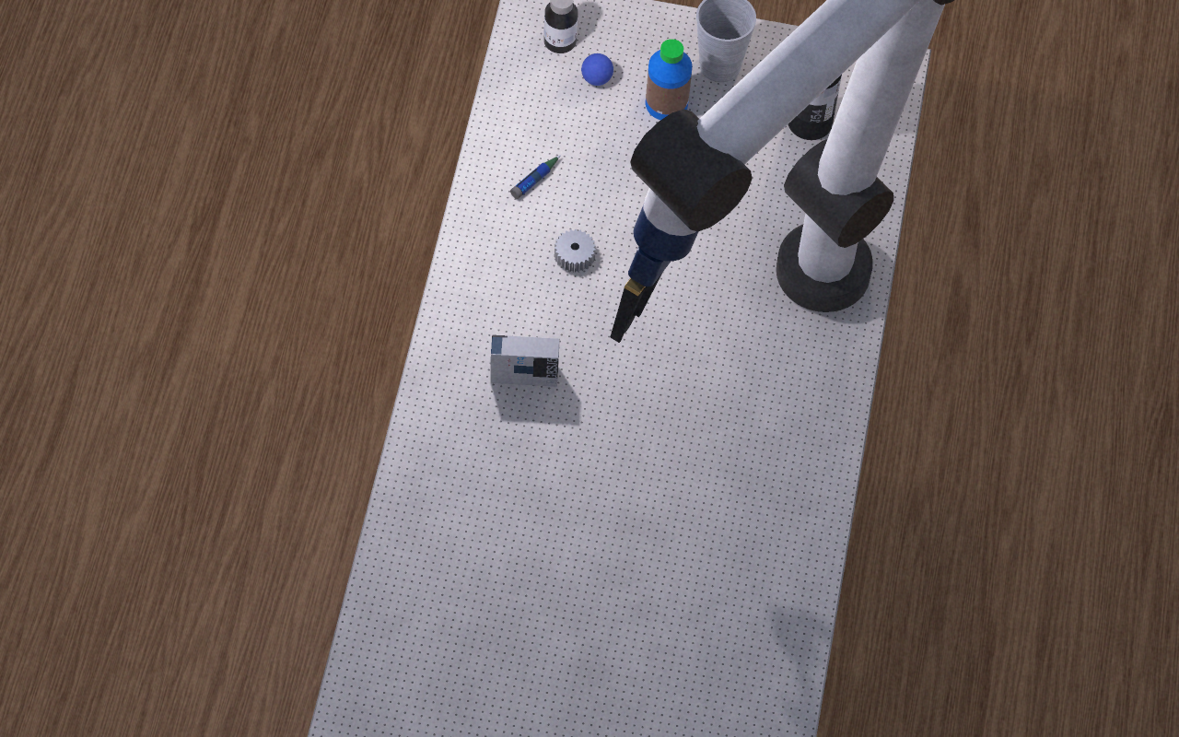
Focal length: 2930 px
Find the distance between the bottle seen at 668,80 and the camera. A rough figure will do. Answer in a sentence. From the lens, the bottle seen at 668,80 is about 3.8 m away.
How far is the ball seen at 597,69 from where the picture was taken? A rough figure will do. Answer in a sentence. The estimated depth of the ball seen at 597,69 from the camera is 3.9 m.
Give the 3D distance separating the box seen at 524,360 and the bottle seen at 668,80. A rough figure will do. Answer in a sentence. The box seen at 524,360 and the bottle seen at 668,80 sit about 0.4 m from each other.
distance from camera to the point at 1119,525? A rough figure will do. Answer in a sentence. The distance between the camera and the point at 1119,525 comes out to 4.3 m.
Which has the lower depth value, the gear seen at 575,251 or the point at 195,228? Answer in a sentence. Of the point at 195,228 and the gear seen at 575,251, the one nearer the lens is the gear seen at 575,251.
Tell me the distance between the camera and the box seen at 524,360. A rough figure will do. Answer in a sentence. The estimated depth of the box seen at 524,360 from the camera is 3.6 m.
depth from camera for the point at 815,138
A rough figure will do. Answer in a sentence. The distance from the camera to the point at 815,138 is 3.9 m.
For the point at 677,95 and the point at 673,0, which is farther from the camera? Answer in a sentence. Comparing the point at 677,95 with the point at 673,0, the object at greater depth is the point at 673,0.
